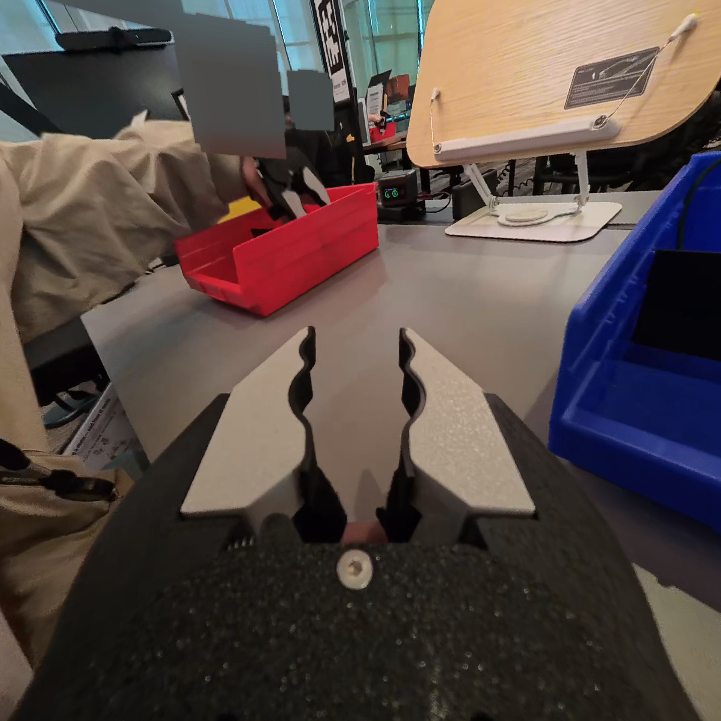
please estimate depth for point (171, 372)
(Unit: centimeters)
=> approx. 36.9 centimeters
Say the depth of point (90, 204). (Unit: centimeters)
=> approx. 35.7 centimeters
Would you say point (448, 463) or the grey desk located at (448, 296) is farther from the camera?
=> the grey desk located at (448, 296)
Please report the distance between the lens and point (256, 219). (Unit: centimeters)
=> approx. 57.5 centimeters
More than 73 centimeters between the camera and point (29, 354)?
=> yep
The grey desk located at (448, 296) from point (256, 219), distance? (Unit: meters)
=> approx. 0.416 meters
